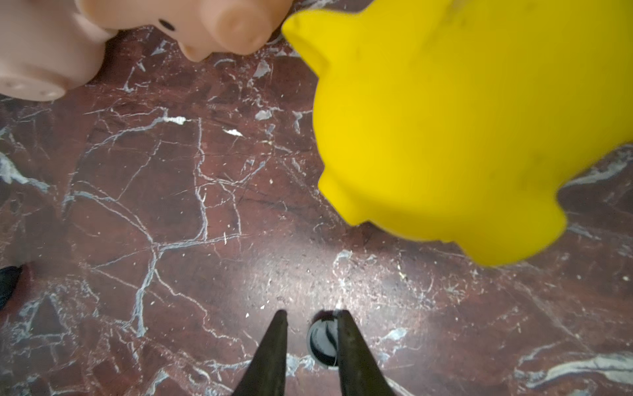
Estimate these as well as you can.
**Question:** From which side should air be blown at the yellow piggy bank near 427,65 to move it toward the photo's middle, left or right?
**Answer:** right

**Question:** From the camera's view, can you rule out the pink piggy bank near 209,26 being to the right of the yellow piggy bank near 427,65?
**Answer:** yes

**Question:** Is the claim 'the yellow piggy bank near 427,65 is nearer the camera than the pink piggy bank near 209,26' true?
**Answer:** yes

**Question:** Suppose the pink piggy bank near 209,26 were carried across to the other side of the gripper. Would the gripper then be to the left of it, as the camera sees it?
**Answer:** yes

**Question:** Which wording, farther from or closer to, turns 'the pink piggy bank near 209,26 is ___ the lens than the yellow piggy bank near 427,65' into a correct statement?
**Answer:** farther from

